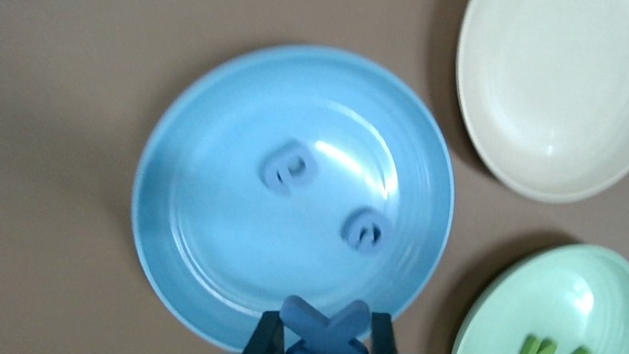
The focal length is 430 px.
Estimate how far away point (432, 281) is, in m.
0.329
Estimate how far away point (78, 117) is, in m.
0.233
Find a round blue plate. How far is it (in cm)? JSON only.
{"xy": [233, 238], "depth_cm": 26.9}
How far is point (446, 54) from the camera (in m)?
0.289
